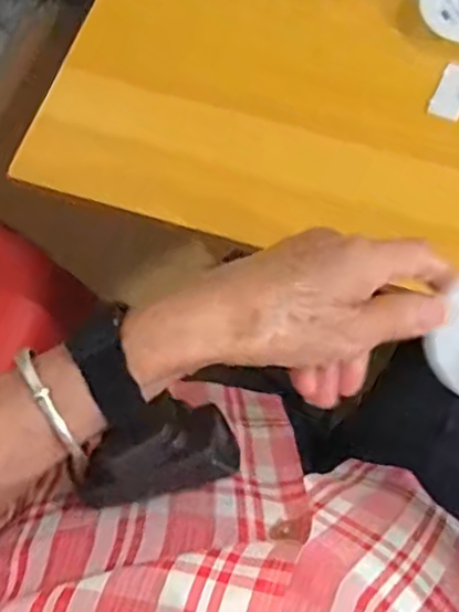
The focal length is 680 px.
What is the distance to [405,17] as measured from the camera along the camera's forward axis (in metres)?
0.527

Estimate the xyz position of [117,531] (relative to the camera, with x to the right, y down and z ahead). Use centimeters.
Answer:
(-5.0, 10.2, 30.2)

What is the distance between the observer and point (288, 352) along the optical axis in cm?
28.5

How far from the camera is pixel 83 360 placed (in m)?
0.281

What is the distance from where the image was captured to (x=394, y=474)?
15.88 inches

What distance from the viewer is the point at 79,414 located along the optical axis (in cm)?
28.5

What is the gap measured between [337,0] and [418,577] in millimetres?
433

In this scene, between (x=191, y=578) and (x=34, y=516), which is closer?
(x=191, y=578)

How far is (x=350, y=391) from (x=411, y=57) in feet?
0.953

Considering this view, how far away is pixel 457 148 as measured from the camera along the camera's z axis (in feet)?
1.595

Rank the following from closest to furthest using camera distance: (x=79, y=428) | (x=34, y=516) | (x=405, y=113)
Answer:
(x=79, y=428), (x=34, y=516), (x=405, y=113)

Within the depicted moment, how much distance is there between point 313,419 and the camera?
0.487 metres

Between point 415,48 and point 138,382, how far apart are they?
14.57 inches

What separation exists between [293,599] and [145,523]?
7.5 cm

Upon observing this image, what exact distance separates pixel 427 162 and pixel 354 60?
0.332 feet

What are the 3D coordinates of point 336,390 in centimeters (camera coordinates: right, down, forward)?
(5.6, 4.4, 35.2)

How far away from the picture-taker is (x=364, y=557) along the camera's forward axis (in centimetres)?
30.1

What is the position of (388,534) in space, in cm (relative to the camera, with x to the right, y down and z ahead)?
(7.7, 11.1, 32.1)

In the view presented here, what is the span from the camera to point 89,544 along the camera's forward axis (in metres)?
0.301

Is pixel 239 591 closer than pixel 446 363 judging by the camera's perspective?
Yes

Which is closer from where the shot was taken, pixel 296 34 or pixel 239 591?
pixel 239 591

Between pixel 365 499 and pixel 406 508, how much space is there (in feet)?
0.091

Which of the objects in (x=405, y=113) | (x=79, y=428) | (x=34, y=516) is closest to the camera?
(x=79, y=428)
